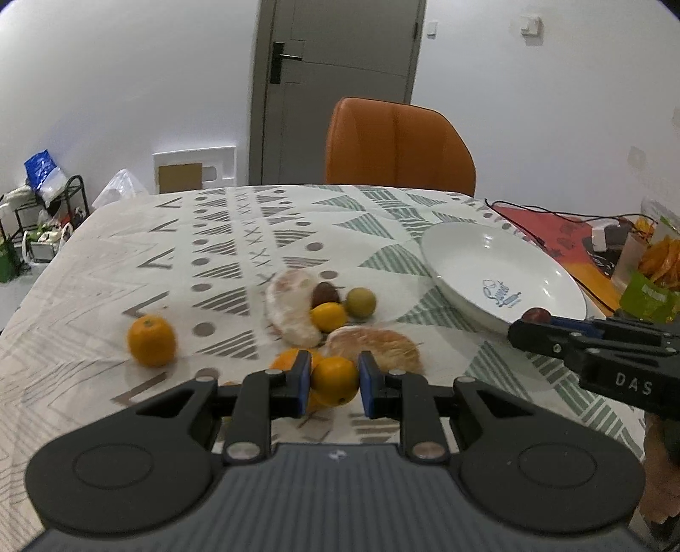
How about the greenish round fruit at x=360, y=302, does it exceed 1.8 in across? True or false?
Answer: False
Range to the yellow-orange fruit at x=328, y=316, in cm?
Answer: Roughly 25.0 cm
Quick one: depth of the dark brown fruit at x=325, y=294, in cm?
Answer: Roughly 26.7 cm
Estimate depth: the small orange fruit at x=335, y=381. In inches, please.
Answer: Roughly 5.0 in
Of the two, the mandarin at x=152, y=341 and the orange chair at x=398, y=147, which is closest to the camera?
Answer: The mandarin
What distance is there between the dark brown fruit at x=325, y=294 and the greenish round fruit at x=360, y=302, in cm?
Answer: Roughly 3.0 cm
